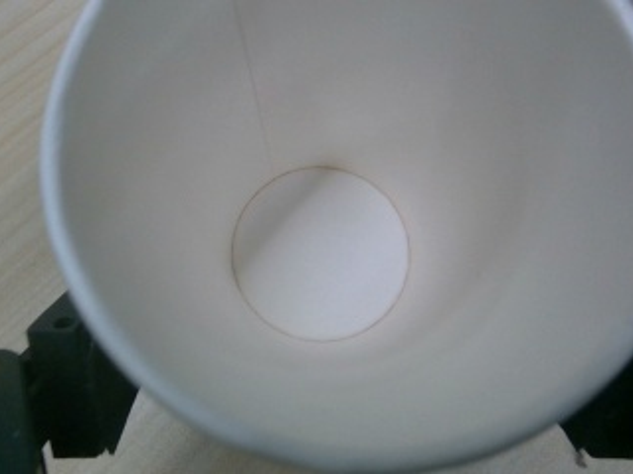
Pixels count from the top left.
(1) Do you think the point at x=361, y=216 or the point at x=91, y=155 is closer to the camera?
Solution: point at x=91, y=155
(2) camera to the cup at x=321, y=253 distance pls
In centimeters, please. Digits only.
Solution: 14.1
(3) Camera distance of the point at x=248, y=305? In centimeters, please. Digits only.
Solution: 13.1
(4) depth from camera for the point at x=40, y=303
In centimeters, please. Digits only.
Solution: 13.2
